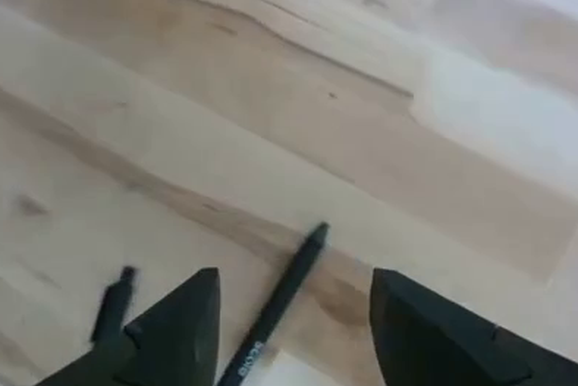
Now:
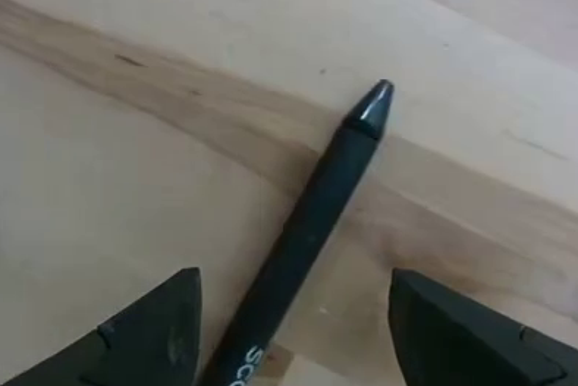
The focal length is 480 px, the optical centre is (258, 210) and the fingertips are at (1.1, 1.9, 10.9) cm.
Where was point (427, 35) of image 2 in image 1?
[345, 200]
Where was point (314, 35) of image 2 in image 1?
[293, 198]
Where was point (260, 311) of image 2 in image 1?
[263, 325]
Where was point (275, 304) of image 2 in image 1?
[270, 321]
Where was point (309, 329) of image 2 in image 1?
[287, 336]
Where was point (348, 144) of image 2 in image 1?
[307, 249]
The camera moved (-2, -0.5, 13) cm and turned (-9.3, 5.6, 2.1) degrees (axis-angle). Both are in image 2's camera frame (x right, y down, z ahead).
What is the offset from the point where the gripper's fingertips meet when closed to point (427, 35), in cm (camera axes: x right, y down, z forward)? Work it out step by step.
Match in image 1: (345, 200)
Lens distortion: small
With the camera's turn undone = (345, 200) rotated by (9.3, -5.6, -2.1) degrees = (296, 119)
Shift in x = 296 − 427 = -131 px
Pixels from centre = 296 − 258 = 38 px
Depth = (focal length × move right − pixels from centre × move ahead) / shift = (480 × (-2) − 38 × 13) / (-131) = (-960 − 494) / (-131) = -1454 / (-131) = 11.1 cm
Right of the camera = (x − centre x) × depth / focal length = (427 − 258) × 11.1 / 480 = 3.9 cm
Down from the camera = (y − centre y) × depth / focal length = (35 − 210) × 11.1 / 480 = -4.0 cm
Offset = (right, down, depth) − fingertips = (3.9, -4.0, 11.1) − (1.1, 1.9, 10.9) = (2.8, -5.9, 0.2) cm
If I closed now, would that point be between the fingertips? no
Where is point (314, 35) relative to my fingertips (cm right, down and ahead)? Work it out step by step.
Match in image 1: (293, 198)
Lens distortion: small
With the camera's turn undone = (293, 198) rotated by (9.3, -5.6, -2.1) degrees = (244, 119)
Shift in y = 119 − 35 = 84 px
Pixels from centre = 119 − 210 = -91 px
Depth = (focal length × move down − pixels from centre × move ahead) / shift = (480 × (-0.5) − (-91) × 13) / 84 = (-240 − (-1183)) / 84 = 943 / 84 = 11.2 cm
Right of the camera = (x − centre x) × depth / focal length = (314 − 258) × 11.2 / 480 = 1.3 cm
Down from the camera = (y − centre y) × depth / focal length = (35 − 210) × 11.2 / 480 = -4.1 cm
Offset = (right, down, depth) − fingertips = (1.3, -4.1, 11.2) − (1.1, 1.9, 10.9) = (0.2, -6.0, 0.3) cm
If I closed now, would that point be between the fingertips? no
